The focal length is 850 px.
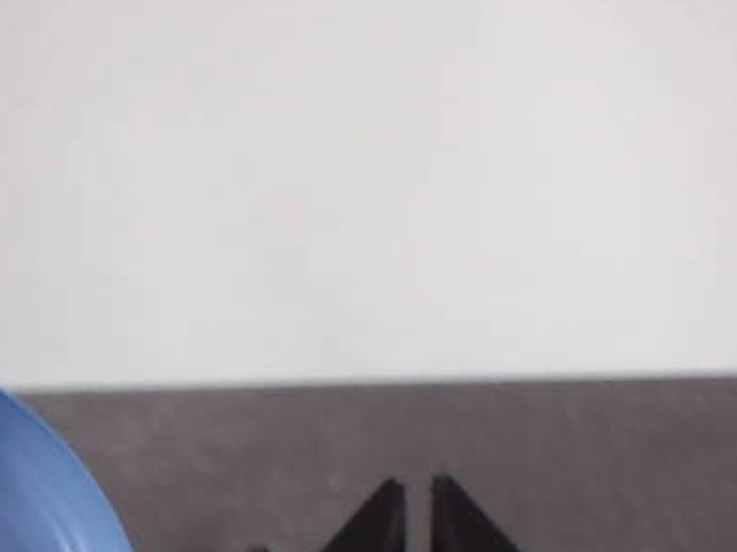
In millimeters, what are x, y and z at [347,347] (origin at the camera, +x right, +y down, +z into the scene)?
(-18, 63, 747)

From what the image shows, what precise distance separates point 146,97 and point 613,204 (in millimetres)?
387

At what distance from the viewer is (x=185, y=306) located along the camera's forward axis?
75.6cm

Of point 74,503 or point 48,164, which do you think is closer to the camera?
point 74,503

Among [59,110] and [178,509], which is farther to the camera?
[59,110]

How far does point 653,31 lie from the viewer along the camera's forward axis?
2.081ft

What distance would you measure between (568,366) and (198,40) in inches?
15.95

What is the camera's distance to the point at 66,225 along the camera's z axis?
0.746 metres

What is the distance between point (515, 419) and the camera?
2.173 feet

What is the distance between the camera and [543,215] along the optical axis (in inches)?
27.16

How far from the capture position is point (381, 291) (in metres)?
0.728

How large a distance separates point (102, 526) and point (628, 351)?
479 mm

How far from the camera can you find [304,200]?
0.712 meters

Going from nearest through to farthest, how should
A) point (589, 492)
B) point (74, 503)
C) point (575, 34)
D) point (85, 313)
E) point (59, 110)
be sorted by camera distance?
point (74, 503) → point (589, 492) → point (575, 34) → point (59, 110) → point (85, 313)

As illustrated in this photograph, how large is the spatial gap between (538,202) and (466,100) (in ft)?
0.330

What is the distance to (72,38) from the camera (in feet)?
2.282

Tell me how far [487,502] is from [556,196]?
26.9 cm

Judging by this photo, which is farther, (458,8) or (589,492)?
(458,8)

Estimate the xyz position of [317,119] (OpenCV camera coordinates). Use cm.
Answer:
(-4.1, -12.6, 68.9)

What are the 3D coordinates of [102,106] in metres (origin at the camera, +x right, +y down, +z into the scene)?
(-0.215, -0.137, 0.709)

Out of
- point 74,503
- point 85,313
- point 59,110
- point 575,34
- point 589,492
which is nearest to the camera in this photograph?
point 74,503

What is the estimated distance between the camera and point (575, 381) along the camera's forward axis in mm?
736

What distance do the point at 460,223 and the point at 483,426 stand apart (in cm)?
16.9
